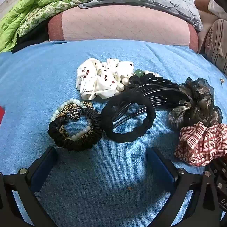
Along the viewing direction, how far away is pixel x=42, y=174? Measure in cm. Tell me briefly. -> About 6 cm from the camera.
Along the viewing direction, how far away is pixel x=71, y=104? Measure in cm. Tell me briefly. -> About 13 cm from the camera.
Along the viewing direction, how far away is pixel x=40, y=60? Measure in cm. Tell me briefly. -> About 23 cm from the camera.
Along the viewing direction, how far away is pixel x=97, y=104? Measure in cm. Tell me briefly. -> About 14 cm from the camera.
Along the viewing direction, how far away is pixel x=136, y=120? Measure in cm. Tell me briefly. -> About 13 cm from the camera.
